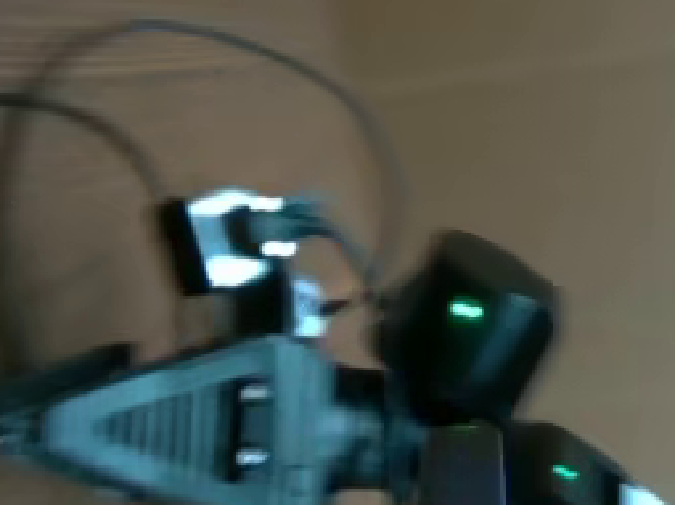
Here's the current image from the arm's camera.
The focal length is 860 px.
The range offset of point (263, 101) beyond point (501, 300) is 37.2 cm.
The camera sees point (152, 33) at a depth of 57.3 cm.
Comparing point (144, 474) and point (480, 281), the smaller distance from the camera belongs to point (144, 474).
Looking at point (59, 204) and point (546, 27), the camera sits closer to point (59, 204).
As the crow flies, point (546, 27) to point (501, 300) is 58.6 cm.
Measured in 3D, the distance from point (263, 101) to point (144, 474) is 48.3 cm.
